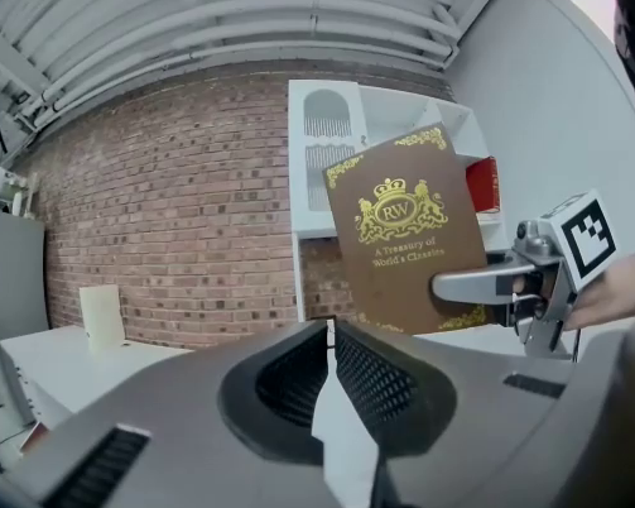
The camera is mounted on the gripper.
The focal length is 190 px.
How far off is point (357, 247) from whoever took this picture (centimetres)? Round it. 22 cm
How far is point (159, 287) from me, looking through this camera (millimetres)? 860 mm
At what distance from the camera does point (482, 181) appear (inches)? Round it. 27 in
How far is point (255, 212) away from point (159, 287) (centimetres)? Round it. 66 cm
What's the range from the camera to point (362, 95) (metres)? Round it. 0.68 m
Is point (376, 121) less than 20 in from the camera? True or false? false
